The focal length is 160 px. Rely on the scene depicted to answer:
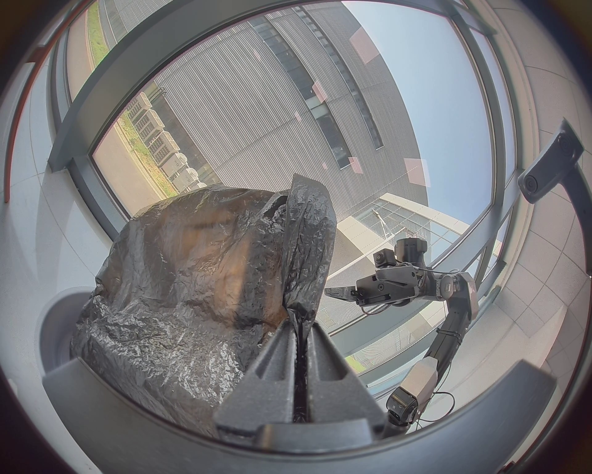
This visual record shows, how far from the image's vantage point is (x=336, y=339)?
829 millimetres
